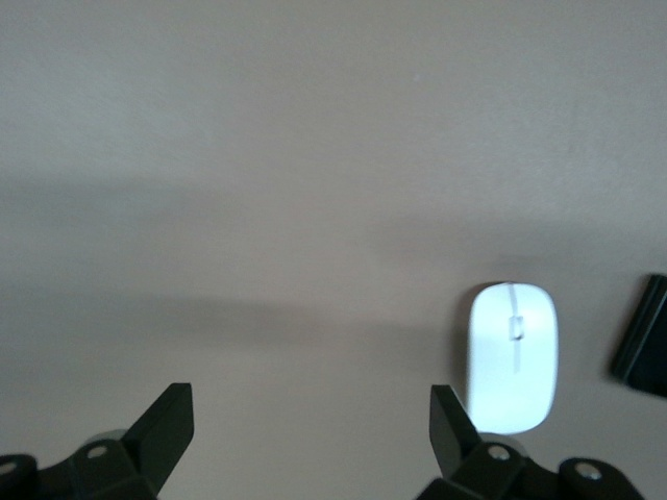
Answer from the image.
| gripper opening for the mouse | 57 mm |
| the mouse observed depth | 258 mm |
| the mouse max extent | 104 mm |
